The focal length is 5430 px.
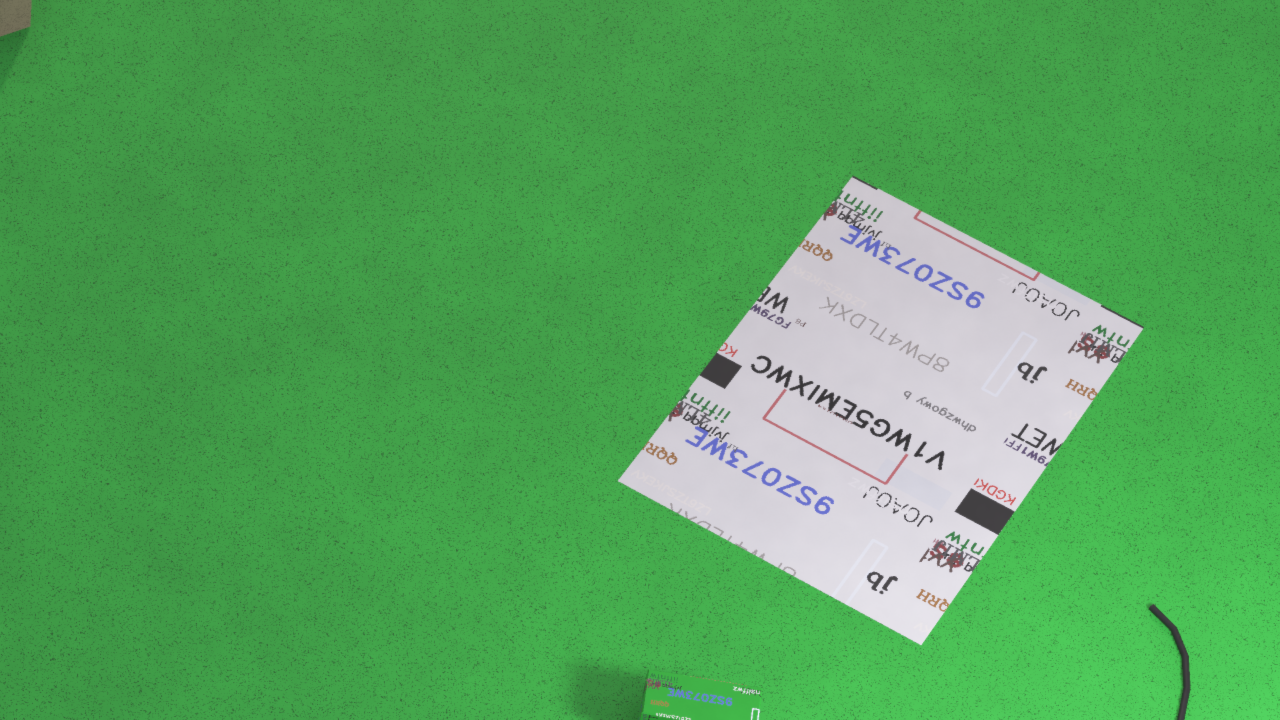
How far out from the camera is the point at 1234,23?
3569 millimetres

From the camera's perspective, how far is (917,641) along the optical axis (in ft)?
10.581

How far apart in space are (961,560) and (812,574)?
0.304 ft

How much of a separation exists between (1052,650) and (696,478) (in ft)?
0.785

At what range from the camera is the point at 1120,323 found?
3.397 m

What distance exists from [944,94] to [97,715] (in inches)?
28.94

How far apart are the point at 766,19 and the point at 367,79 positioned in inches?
10.57

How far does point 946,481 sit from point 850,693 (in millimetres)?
174

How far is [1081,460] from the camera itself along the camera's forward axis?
3325 mm

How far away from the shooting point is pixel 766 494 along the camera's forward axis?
3280 mm

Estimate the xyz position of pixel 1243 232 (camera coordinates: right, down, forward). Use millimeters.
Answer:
(384, -81, 3456)

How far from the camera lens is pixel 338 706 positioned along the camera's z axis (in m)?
3.146

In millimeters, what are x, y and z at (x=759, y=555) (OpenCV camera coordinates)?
(71, 117, 3250)

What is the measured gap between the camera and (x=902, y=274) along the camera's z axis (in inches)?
133.87

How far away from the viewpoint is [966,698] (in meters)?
3.204

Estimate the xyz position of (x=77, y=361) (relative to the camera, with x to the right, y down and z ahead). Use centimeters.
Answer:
(-34.0, 0.1, 328.0)

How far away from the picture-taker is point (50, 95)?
340.7 centimetres

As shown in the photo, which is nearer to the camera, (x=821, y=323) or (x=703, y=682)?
(x=703, y=682)

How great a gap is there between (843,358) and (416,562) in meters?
0.315
